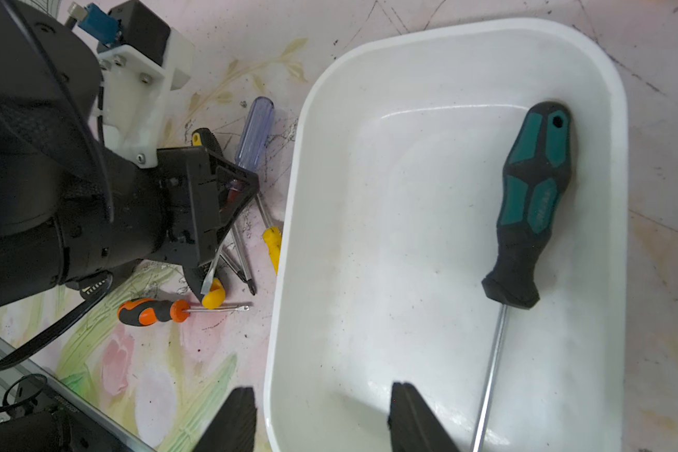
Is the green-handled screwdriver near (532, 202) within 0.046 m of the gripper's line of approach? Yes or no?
no

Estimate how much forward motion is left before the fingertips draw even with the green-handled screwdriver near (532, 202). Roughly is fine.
0.11 m

